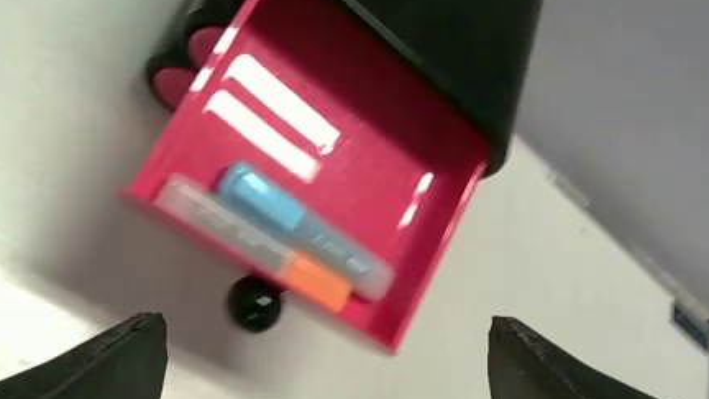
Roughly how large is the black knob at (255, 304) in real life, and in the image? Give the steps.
True span ~ 2.7 cm
Edges: (230, 292), (277, 316)
Span in pixels = sqrt((277 - 230)**2 + (316 - 292)**2) = 53 px
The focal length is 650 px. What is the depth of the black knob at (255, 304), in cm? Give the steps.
Depth = focal length * true span / span in pixels = 650 * 2.7 / 53 = 33.1 cm
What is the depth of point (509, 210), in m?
0.67
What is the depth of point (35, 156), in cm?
39.4
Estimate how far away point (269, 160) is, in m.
0.36
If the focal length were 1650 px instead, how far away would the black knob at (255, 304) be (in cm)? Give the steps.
Depth = focal length * true span / span in pixels = 1650 * 2.7 / 53 = 84.1 cm
